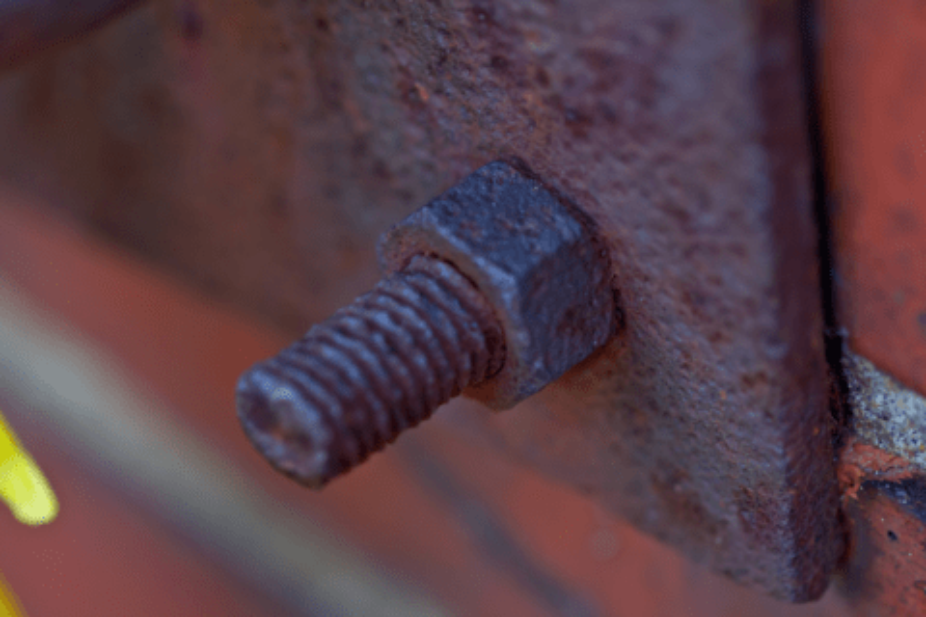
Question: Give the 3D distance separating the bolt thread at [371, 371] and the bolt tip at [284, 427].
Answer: 0.9 centimeters

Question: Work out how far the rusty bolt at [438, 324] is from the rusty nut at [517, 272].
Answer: 0.8 centimeters

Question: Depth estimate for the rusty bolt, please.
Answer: 12.2 centimeters

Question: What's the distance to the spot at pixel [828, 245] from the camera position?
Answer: 12.1 centimeters

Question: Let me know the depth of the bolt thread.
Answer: 11.8 centimeters

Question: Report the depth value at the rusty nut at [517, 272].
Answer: 12.0 centimeters

